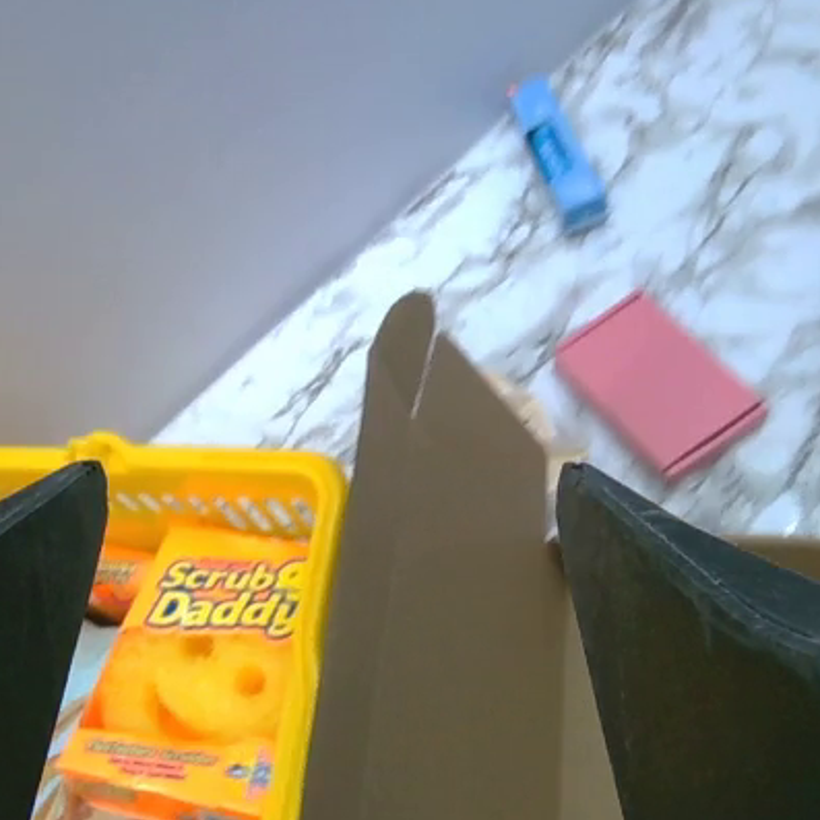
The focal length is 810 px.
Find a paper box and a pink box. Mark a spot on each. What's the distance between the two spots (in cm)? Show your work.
Paper box: at (455, 736), depth ≈ 37.4 cm
Pink box: at (676, 401), depth ≈ 54.9 cm
Offset across the image ≈ 22.7 cm
Depth offset = 54.9 - 37.4 = 17.5 cm
Straight-line distance = √(offset across the image² + depth offset²) = √(22.7² + 17.5²) = 28.7 cm
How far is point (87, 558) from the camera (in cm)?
14.1
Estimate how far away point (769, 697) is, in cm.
7.3
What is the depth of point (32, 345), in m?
0.595
